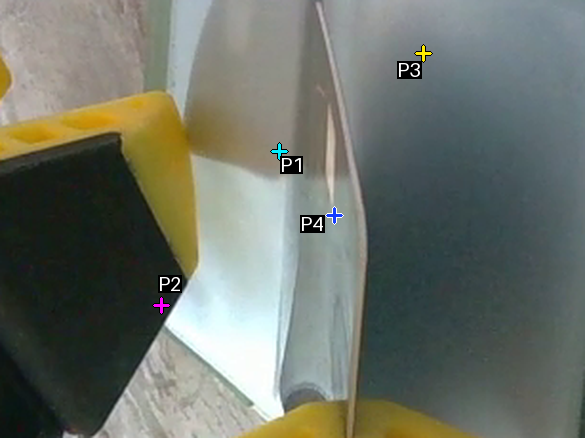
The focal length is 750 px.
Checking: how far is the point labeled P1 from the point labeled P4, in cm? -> 2.4 cm
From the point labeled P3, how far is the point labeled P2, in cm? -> 7.5 cm
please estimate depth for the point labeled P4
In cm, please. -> 12.9 cm
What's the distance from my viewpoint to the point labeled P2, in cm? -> 15.2 cm
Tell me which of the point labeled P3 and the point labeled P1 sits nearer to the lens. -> The point labeled P3
